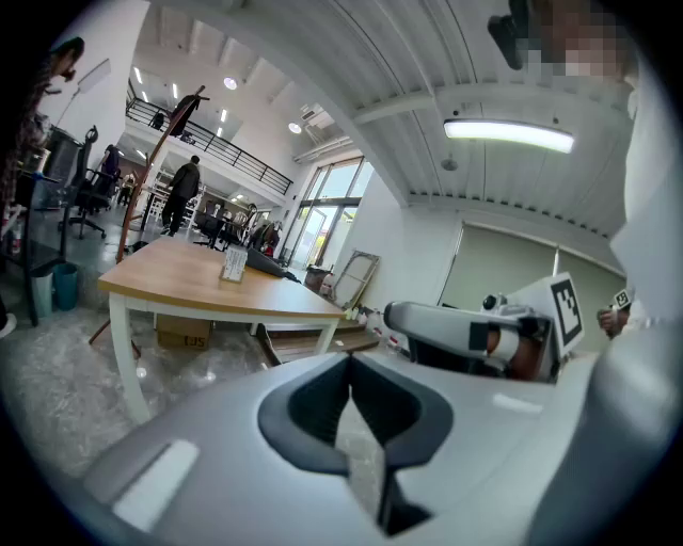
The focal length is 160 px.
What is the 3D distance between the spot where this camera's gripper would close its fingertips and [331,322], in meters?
0.746

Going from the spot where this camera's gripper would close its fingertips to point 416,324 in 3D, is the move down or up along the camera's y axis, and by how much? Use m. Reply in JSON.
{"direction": "up", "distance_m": 0.020}

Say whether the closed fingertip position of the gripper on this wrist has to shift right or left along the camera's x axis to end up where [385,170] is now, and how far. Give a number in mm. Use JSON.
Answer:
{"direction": "right", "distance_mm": 623}

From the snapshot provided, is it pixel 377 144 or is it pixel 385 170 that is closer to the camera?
pixel 377 144

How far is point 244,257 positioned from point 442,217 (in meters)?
3.077

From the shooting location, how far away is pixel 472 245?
2353 millimetres

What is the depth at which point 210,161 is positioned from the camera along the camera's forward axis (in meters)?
4.058

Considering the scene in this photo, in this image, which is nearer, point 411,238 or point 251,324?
point 251,324

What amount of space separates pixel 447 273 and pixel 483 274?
0.639 metres

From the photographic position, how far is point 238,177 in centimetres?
498.2

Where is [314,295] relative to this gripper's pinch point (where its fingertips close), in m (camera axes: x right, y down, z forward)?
(-0.205, 0.094, 0.916)

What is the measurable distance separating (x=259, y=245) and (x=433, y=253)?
5779mm

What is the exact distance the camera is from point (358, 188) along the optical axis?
14.479ft

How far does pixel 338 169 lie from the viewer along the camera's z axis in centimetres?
527.8

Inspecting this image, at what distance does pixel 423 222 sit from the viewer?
2777mm

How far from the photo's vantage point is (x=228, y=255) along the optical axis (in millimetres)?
632

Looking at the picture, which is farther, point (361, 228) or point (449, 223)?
point (361, 228)

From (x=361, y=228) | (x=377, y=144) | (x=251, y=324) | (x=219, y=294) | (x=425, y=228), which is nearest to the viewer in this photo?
(x=219, y=294)

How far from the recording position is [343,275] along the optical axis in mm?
3539

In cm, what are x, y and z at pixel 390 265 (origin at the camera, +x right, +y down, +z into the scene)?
(86.2, -15.8, 299.9)

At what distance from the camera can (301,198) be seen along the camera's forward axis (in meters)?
6.013

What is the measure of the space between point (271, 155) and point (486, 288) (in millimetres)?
8153

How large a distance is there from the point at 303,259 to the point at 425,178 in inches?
168.03

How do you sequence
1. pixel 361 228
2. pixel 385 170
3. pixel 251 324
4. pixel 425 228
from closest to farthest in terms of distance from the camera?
1. pixel 251 324
2. pixel 385 170
3. pixel 425 228
4. pixel 361 228

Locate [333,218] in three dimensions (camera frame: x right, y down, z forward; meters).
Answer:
(-0.335, -1.651, 4.650)

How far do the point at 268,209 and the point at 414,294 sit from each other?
24.705 feet

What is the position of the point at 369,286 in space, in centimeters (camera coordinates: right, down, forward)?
(49.4, 25.9, 314.8)
